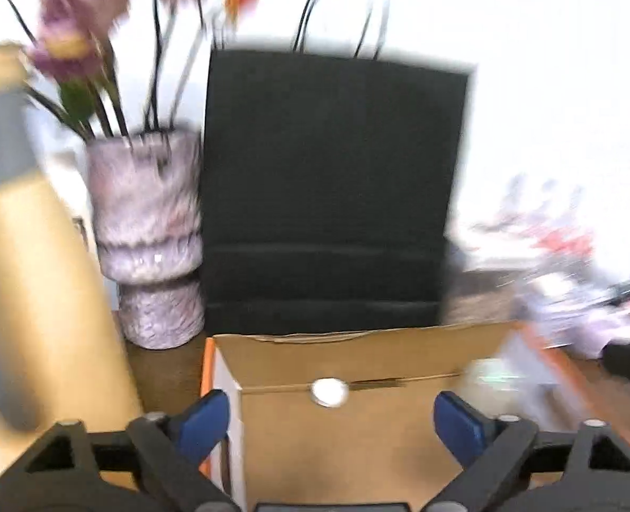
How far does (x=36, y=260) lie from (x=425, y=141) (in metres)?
0.340

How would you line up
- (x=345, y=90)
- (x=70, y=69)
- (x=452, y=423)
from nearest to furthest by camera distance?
(x=452, y=423) → (x=70, y=69) → (x=345, y=90)

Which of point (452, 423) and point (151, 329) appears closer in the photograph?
point (452, 423)

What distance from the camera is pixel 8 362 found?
0.103 metres

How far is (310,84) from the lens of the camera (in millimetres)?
342

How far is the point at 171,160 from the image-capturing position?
0.345m

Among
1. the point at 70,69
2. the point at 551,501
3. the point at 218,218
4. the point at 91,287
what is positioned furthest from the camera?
the point at 218,218

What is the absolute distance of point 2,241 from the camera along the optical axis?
116 millimetres

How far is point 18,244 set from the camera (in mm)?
123

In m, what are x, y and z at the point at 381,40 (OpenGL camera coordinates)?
(0.075, 0.261, -0.419)

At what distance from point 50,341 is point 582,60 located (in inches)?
26.72

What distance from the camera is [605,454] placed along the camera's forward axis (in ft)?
0.222

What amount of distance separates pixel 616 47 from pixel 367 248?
544 millimetres

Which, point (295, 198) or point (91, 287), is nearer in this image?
point (91, 287)

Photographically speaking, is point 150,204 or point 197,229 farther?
point 197,229

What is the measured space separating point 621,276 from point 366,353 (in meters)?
0.609

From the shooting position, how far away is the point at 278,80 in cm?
33.8

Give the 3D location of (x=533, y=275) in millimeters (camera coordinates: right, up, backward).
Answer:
(304, -20, -490)

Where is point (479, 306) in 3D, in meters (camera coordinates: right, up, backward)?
(0.199, -0.058, -0.444)

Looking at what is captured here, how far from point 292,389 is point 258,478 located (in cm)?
11.0

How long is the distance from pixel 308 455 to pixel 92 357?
0.682 ft

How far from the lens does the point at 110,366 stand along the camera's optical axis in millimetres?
178

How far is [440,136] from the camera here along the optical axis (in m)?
0.364
